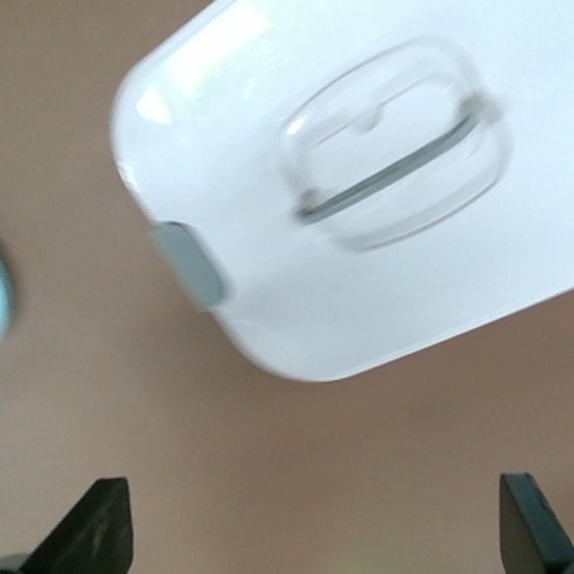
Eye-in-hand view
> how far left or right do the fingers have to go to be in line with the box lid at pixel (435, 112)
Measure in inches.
right by 2.1 in
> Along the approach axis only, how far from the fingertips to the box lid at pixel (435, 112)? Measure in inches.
approx. 7.2 in
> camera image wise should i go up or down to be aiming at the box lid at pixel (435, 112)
up
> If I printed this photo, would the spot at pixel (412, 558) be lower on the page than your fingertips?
yes
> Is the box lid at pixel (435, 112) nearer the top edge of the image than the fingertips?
yes
